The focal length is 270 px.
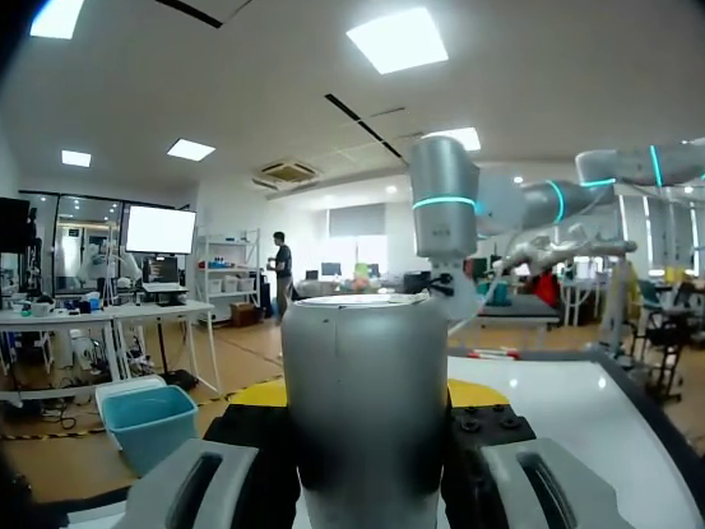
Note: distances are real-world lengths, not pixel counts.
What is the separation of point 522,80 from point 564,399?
2508mm

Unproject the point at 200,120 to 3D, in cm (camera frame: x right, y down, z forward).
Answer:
(-174.1, -160.3, 237.2)

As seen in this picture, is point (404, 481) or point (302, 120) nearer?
point (404, 481)

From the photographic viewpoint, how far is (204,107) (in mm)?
2159

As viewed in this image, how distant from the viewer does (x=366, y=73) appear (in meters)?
1.878

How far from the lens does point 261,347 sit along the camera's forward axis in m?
3.185

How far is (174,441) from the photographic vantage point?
0.891 meters

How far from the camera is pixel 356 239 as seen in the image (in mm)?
5451

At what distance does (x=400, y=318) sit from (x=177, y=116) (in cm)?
333.3

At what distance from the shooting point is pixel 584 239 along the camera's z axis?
108.9 centimetres

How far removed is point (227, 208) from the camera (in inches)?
184.12

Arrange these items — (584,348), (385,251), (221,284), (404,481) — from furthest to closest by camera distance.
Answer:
(385,251), (221,284), (584,348), (404,481)

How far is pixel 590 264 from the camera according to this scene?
131.13 inches

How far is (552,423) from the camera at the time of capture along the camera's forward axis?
0.291 meters

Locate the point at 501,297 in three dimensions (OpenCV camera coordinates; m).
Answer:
(1.089, 0.245, 1.756)

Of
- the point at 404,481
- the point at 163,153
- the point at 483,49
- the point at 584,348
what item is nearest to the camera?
the point at 404,481

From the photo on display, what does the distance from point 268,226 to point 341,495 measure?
18.521ft

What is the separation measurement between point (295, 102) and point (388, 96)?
0.920 m

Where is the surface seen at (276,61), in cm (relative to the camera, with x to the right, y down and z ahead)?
(-65.9, -163.3, 167.0)

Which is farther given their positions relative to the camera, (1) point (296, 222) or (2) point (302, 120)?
(1) point (296, 222)

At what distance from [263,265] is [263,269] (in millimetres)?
113

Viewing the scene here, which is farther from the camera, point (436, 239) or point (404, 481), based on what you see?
point (436, 239)

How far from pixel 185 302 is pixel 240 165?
274.4 centimetres
